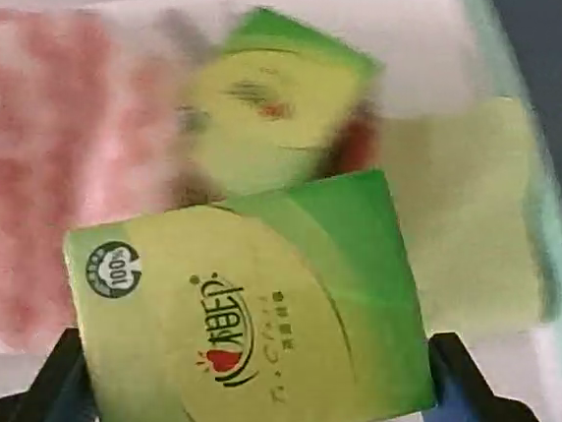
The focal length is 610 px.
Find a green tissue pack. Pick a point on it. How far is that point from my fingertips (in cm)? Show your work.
Where the fingertips would meet: pixel (258, 346), depth ≈ 12.9 cm
Green tissue pack: pixel (234, 324), depth ≈ 10.7 cm
Forward = object depth - fingertip depth = 10.7 - 12.9 = -2.2 cm
Right of the fingertips ≈ -0.5 cm
Down from the fingertips ≈ -1.1 cm
Distance = √(forward² + right² + down²) = √((-2.2)² + (-0.5)² + (-1.1)²) = 2.5 cm
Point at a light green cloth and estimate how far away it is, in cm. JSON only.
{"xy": [458, 173], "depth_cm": 19.8}
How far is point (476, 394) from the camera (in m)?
0.092
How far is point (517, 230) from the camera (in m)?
0.185
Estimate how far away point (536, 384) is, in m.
0.183
